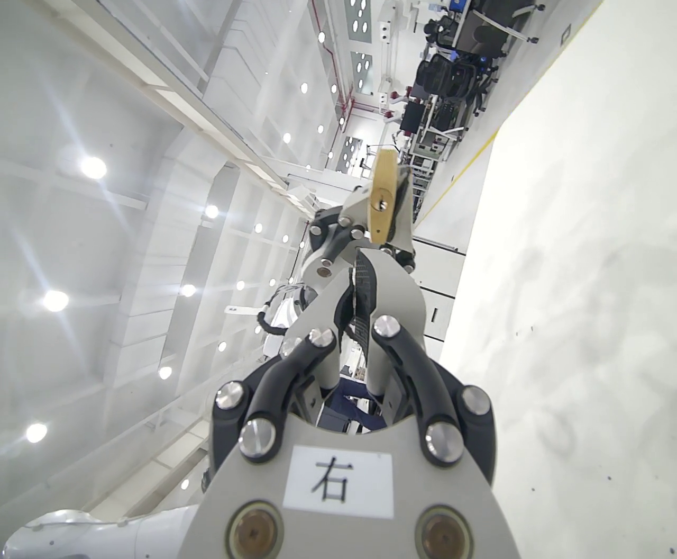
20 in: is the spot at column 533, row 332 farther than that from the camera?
no
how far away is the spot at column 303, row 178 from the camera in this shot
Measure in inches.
Looks like 209.2 in.
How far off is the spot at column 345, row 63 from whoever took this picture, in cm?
Approximately 575.2 cm.
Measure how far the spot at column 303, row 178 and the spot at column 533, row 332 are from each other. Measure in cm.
Somewhere around 552.4 cm.
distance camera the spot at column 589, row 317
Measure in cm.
It's 17.3 cm away.
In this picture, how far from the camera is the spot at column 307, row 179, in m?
That's 5.326 m.
